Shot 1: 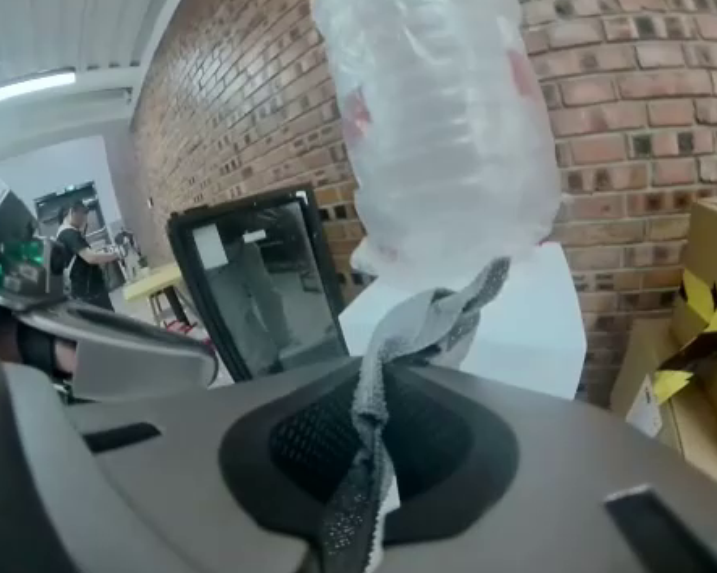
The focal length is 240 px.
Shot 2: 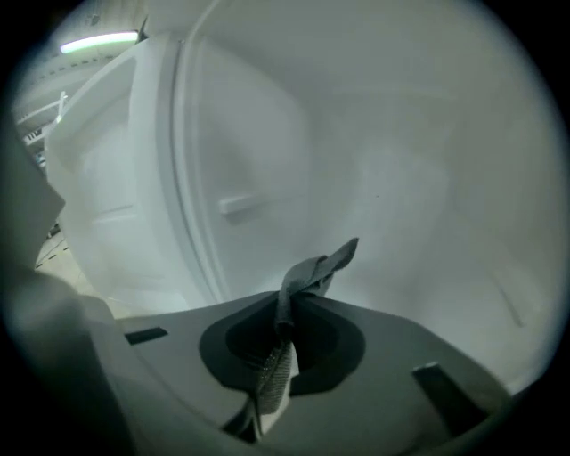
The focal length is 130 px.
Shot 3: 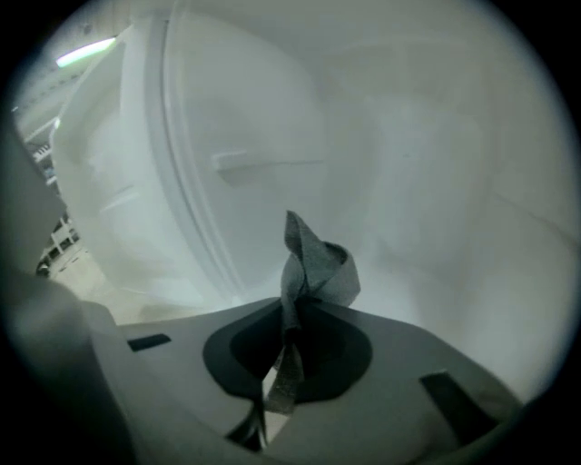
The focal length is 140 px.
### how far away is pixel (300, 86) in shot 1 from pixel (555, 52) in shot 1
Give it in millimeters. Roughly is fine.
685 millimetres.

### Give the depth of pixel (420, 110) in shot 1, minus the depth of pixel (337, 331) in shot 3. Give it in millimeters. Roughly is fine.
122 millimetres.

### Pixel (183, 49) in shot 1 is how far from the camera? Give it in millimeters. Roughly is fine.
829 millimetres.

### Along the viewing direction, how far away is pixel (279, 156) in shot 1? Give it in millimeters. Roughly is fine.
771 millimetres.

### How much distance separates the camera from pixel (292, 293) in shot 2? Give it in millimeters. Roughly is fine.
96 millimetres.

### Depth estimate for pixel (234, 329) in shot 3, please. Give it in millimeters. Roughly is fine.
56 millimetres.

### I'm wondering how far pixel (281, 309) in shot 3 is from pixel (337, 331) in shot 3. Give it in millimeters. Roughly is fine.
43 millimetres.

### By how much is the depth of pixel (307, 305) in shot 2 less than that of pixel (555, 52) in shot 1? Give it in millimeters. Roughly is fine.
158 millimetres.

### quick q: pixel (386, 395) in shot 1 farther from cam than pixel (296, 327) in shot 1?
No.

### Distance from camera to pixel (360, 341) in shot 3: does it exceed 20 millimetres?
Yes.

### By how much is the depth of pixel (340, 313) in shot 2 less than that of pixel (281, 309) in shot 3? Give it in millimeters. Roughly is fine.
25 millimetres.

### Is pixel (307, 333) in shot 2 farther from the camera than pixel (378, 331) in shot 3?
Yes.

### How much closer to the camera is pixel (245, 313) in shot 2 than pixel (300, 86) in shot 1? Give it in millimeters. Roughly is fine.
517 millimetres.

